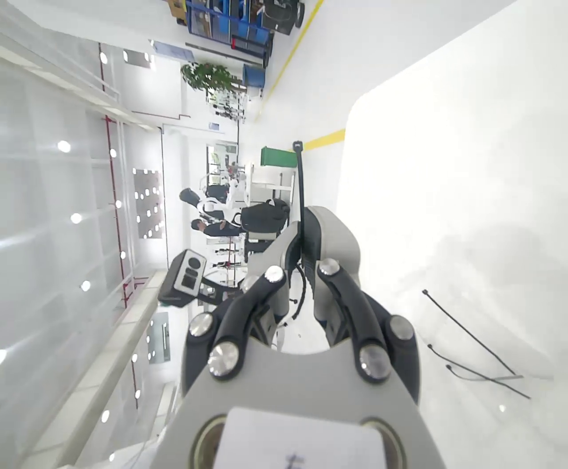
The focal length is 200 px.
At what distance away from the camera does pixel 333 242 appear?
0.099 meters

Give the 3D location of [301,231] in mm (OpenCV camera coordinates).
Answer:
(1, 7, 116)

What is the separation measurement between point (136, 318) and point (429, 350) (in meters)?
6.670

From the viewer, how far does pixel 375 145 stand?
36.7 cm

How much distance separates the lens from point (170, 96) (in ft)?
16.843

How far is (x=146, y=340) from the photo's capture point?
5132mm

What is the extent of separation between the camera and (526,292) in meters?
0.178

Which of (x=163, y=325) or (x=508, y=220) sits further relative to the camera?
(x=163, y=325)

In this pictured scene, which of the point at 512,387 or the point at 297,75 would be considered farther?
the point at 297,75

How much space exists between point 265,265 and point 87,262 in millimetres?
6066

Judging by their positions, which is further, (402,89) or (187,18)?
(187,18)

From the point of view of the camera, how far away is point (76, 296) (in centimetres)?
381.3

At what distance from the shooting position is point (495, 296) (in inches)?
7.82

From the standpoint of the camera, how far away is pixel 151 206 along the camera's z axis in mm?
5686

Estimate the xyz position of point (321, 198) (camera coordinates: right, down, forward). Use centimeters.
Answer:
(20.2, -21.0, 201.1)

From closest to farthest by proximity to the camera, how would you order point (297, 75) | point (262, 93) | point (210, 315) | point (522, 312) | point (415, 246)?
point (210, 315), point (522, 312), point (415, 246), point (297, 75), point (262, 93)

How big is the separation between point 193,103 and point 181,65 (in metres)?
1.030

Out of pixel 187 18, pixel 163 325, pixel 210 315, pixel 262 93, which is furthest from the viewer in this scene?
pixel 163 325

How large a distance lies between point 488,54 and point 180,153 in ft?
22.080

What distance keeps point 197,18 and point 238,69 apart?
3.243ft

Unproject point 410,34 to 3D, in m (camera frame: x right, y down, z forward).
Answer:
(0.612, -1.037, 1.109)

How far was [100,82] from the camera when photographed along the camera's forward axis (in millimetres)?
4472

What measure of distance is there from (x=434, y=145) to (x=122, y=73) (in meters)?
7.106
